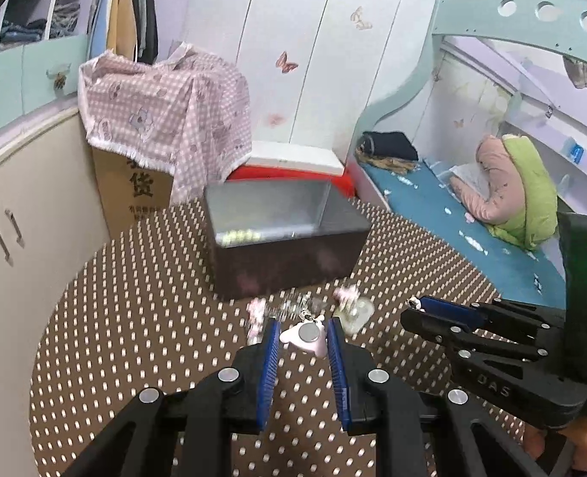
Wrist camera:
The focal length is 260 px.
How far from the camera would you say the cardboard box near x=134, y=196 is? 89.4cm
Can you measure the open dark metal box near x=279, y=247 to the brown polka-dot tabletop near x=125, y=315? 15.1cm
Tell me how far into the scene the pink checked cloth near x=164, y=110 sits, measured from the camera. 67.0cm
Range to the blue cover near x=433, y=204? 118.9cm
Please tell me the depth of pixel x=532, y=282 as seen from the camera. 85.7cm
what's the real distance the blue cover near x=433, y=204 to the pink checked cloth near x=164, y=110 122.8cm
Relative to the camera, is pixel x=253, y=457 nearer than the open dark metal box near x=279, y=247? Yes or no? Yes
